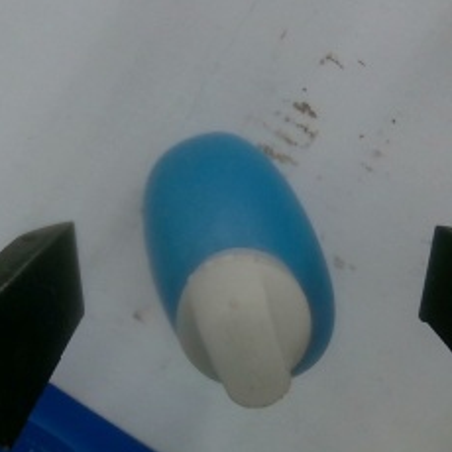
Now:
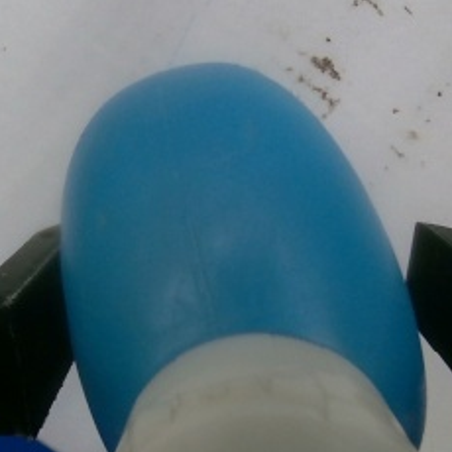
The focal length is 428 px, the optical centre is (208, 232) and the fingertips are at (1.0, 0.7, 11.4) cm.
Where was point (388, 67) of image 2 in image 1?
[352, 105]
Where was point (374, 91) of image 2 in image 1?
[343, 123]
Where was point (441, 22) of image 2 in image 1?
[388, 69]
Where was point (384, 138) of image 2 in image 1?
[355, 157]
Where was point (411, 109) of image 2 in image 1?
[374, 134]
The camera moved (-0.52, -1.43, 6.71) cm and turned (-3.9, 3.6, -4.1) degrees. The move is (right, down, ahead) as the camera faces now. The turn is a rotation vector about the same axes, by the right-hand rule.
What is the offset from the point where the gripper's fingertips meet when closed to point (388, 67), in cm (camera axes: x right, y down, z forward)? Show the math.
Same point in image 1: (352, 105)
Lens distortion: small
Without the rotation = (352, 105) rotated by (3.9, -3.6, 4.1) degrees = (335, 85)
Parallax in x = 335 - 388 = -53 px
Pixels from centre = 335 - 208 = 127 px
Depth = (focal length × move right - pixels from centre × move ahead) / parallax = (428 × (-0.52) - 127 × 6.71) / (-53) = (-222.56 - 852.17) / (-53) = -1074.73 / (-53) = 20.3 cm
Right of the camera = (x - centre x) × depth / focal length = (388 - 208) × 20.3 / 428 = 8.5 cm
Down from the camera = (y - centre y) × depth / focal length = (67 - 232) × 20.3 / 428 = -7.8 cm
Offset = (right, down, depth) - fingertips = (8.5, -7.8, 20.3) - (1.0, 0.7, 11.4) = (7.5, -8.5, 8.9) cm
Between the fingers? no
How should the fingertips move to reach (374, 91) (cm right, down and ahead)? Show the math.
Same point in image 1: (343, 123)
Lens distortion: small
Without the rotation = (343, 123) rotated by (3.9, -3.6, 4.1) degrees = (325, 103)
Parallax in x = 325 - 374 = -49 px
Pixels from centre = 325 - 208 = 117 px
Depth = (focal length × move right - pixels from centre × move ahead) / parallax = (428 × (-0.52) - 117 × 6.71) / (-49) = (-222.56 - 785.07) / (-49) = -1007.63 / (-49) = 20.6 cm
Right of the camera = (x - centre x) × depth / focal length = (374 - 208) × 20.6 / 428 = 8.0 cm
Down from the camera = (y - centre y) × depth / focal length = (91 - 232) × 20.6 / 428 = -6.8 cm
Offset = (right, down, depth) - fingertips = (8.0, -6.8, 20.6) - (1.0, 0.7, 11.4) = (7.0, -7.5, 9.2) cm
Between the fingers? no
